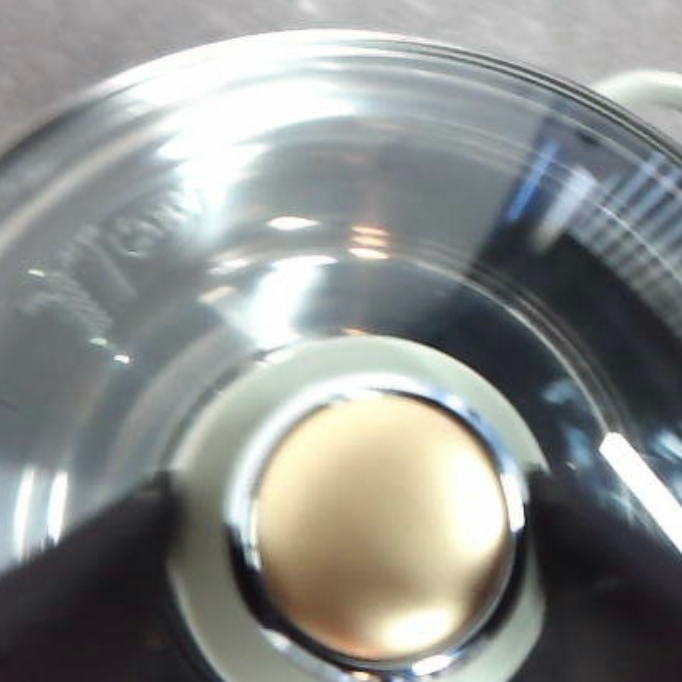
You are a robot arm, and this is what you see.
If the pot handle had been mistakenly moved to exactly where the shiny round knob is, which way would it need to go back in the image, right or left?
right

If the pot handle and the shiny round knob swapped places, would the pot handle end up farther right in the picture?
no

In the OpenGL convention, where the camera looks down the negative z axis, which object has the more negative z value, the shiny round knob or the pot handle?
the pot handle

If the pot handle and the shiny round knob were lined up directly in front of the lens without changing how far each is from it, which would stay fully visible, the pot handle or the shiny round knob?
the shiny round knob

